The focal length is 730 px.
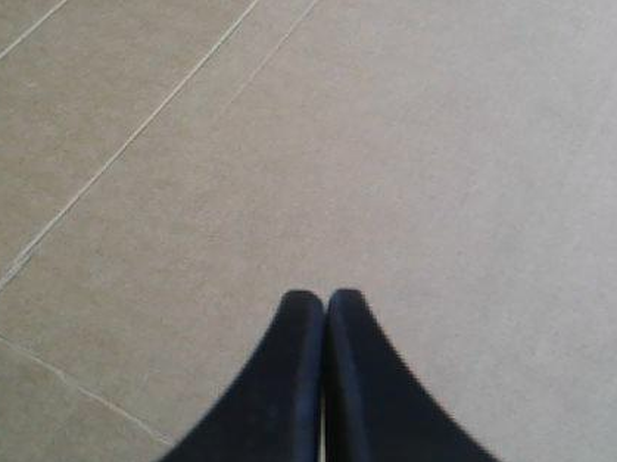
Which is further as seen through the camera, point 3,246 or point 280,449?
point 3,246

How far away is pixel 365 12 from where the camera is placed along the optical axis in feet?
1.24

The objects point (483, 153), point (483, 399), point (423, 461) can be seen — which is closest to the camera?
point (423, 461)

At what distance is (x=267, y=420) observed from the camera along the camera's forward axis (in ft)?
0.27

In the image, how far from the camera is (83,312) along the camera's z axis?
29.7 cm

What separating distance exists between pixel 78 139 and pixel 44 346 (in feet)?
0.34

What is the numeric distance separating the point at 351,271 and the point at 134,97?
14.5cm

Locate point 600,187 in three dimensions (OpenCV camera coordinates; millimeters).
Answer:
(125, -19, 312)

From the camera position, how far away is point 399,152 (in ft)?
1.08

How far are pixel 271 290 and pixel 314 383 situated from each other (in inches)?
8.04

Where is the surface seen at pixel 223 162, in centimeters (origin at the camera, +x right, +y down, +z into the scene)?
(-3.9, -3.1, 33.2)

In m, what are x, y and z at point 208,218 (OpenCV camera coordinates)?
(-0.043, -0.006, 0.317)

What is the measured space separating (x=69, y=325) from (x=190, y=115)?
0.11m

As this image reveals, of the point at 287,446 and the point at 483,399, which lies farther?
the point at 483,399

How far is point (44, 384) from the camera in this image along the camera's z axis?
0.28 meters

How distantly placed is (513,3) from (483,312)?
179 millimetres

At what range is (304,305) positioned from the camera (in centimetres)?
11.3

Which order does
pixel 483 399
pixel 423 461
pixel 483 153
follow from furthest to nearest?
pixel 483 153 → pixel 483 399 → pixel 423 461

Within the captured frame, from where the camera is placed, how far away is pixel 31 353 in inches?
11.40

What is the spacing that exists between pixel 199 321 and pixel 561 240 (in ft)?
0.49

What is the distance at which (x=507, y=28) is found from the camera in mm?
365

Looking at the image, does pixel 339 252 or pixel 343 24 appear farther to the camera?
pixel 343 24

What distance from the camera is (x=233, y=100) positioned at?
1.154ft
